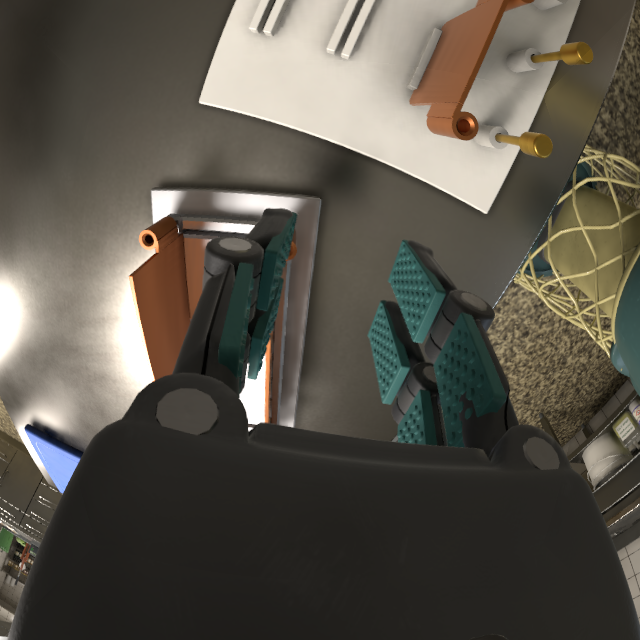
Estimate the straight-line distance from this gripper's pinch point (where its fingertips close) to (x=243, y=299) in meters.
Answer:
0.067

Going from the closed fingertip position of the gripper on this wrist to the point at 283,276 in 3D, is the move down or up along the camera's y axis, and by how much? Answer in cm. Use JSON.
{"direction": "up", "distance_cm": 2.6}

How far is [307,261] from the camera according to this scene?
0.263 m

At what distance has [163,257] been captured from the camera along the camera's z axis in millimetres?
217

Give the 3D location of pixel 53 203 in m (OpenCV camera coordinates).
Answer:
(-0.265, -0.116, 0.239)

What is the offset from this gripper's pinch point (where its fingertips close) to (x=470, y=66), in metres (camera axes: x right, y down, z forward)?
(0.067, -0.115, -0.013)

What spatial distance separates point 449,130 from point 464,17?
0.093 metres

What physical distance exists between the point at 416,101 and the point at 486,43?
0.076 meters

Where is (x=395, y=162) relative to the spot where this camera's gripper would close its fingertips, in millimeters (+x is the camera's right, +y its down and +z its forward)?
(48, -106, 89)

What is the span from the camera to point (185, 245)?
24.5 cm

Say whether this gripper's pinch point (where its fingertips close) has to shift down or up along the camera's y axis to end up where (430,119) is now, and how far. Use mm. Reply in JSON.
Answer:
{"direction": "up", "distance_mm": 103}

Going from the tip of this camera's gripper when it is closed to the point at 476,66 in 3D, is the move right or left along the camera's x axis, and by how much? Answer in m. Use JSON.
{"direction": "right", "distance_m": 0.068}

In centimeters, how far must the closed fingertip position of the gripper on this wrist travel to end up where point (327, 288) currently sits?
16.1

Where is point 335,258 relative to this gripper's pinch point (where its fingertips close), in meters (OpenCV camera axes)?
(0.006, -0.043, 0.144)

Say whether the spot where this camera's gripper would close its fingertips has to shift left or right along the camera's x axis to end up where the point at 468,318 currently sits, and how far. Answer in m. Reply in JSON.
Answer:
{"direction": "right", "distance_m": 0.034}

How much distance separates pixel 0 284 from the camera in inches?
11.40

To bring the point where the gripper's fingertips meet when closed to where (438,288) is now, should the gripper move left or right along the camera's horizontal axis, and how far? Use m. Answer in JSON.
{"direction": "right", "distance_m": 0.029}

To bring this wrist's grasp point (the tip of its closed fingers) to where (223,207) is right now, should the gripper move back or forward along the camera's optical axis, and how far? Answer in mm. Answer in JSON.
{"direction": "forward", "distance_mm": 110}

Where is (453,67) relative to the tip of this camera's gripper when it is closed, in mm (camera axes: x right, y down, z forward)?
(66, -129, 5)
